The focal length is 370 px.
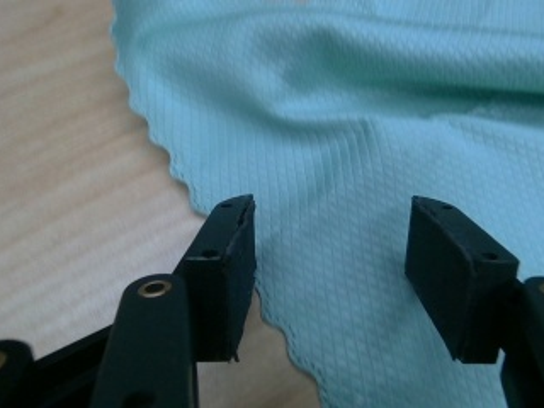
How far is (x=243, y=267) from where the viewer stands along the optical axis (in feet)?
0.268

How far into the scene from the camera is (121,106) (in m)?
0.140

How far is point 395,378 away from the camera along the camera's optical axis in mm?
81

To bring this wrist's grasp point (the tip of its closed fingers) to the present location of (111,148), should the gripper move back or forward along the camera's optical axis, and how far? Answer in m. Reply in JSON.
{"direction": "forward", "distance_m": 0.022}

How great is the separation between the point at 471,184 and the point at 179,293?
0.284 ft

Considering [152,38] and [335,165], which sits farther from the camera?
[152,38]

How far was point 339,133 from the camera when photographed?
0.372 ft

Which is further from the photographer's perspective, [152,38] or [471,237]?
[152,38]

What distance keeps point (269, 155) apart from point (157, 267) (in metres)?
0.048

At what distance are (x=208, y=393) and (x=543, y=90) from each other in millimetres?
138

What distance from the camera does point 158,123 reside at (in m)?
0.124

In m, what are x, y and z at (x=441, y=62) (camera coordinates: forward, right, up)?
(0.111, 0.053, 0.044)

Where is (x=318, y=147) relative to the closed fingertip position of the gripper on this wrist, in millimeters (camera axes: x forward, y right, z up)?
(2, -2, 25)

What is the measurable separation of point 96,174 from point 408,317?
10.8 centimetres

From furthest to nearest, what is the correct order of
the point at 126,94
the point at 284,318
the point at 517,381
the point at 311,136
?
the point at 126,94
the point at 311,136
the point at 284,318
the point at 517,381

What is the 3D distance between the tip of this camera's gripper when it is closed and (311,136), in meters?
0.029

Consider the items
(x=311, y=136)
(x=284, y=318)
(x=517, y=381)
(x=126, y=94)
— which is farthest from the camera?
(x=126, y=94)

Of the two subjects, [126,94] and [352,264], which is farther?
[126,94]

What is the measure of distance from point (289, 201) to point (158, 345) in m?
0.057

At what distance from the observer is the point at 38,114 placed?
0.144 meters

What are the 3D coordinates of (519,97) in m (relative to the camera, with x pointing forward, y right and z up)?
(0.123, 0.087, 0.037)

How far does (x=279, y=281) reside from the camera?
0.092 meters

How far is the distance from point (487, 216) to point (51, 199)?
134mm

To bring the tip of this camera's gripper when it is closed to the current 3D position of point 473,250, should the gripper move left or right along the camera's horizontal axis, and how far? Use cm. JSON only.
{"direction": "right", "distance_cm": 2.1}

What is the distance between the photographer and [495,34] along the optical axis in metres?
0.113

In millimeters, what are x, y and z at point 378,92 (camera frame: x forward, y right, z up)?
(125, 37, 38)

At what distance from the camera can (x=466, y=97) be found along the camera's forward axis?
4.86 inches
